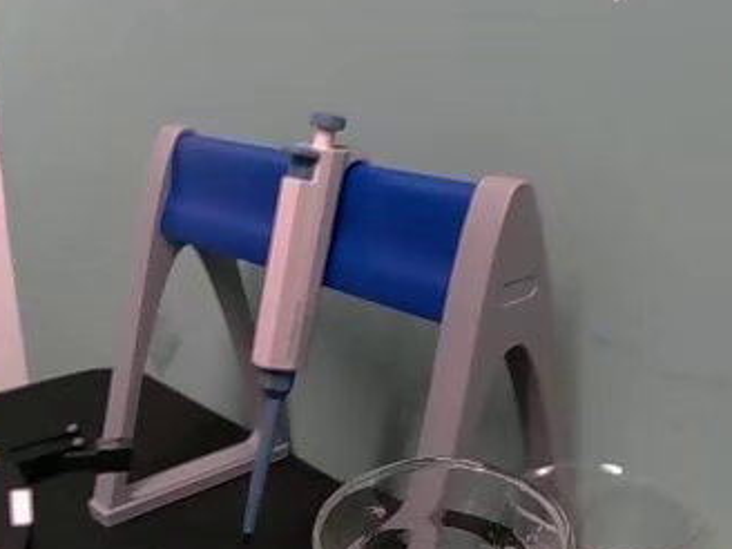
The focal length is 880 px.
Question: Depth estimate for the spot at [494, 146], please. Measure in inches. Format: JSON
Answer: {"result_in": 20.3}

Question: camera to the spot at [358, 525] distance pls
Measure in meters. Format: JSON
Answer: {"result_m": 0.155}

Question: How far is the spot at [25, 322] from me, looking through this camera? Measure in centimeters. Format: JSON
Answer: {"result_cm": 111.7}

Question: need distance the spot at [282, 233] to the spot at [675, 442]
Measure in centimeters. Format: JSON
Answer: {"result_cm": 23.7}

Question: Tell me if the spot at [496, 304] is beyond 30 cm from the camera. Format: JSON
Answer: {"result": true}

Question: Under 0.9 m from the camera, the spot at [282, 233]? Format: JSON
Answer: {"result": true}

